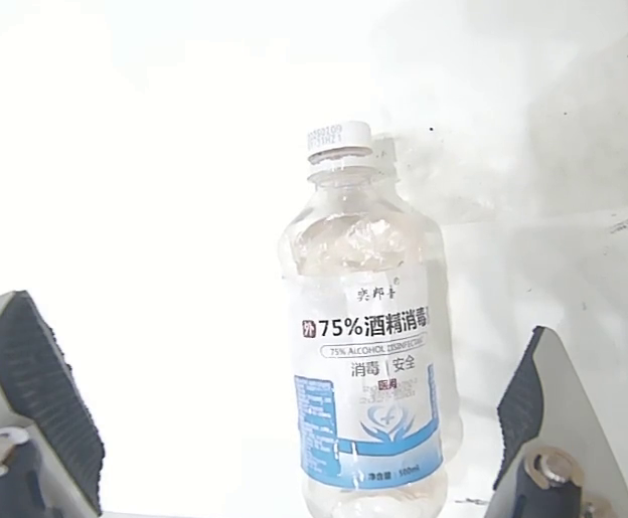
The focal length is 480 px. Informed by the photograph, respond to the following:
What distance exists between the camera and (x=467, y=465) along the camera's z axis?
0.240 m

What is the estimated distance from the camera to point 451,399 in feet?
0.787

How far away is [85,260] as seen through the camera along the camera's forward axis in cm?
30.9

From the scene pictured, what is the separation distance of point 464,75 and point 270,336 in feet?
0.533

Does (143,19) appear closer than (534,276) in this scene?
No

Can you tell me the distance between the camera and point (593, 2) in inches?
8.43

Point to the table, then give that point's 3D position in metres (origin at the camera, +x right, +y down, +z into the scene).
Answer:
(115, 25), at (-0.119, -0.140, 0.292)

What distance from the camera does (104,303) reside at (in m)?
0.305

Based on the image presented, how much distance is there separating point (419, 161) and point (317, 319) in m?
0.097

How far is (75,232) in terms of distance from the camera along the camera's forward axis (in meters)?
0.310

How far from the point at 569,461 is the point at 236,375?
0.215 meters

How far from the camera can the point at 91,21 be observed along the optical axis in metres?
0.298

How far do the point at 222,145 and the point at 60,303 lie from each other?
0.525ft

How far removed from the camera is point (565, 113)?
0.220 metres

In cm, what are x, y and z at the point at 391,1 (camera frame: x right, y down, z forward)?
(3.7, -12.2, 24.1)

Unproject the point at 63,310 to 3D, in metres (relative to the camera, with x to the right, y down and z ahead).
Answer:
(-0.171, 0.034, 0.317)

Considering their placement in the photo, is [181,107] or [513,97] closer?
[513,97]

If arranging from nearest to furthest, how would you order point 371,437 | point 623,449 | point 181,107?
point 371,437, point 623,449, point 181,107

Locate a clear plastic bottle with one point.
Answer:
[370, 376]
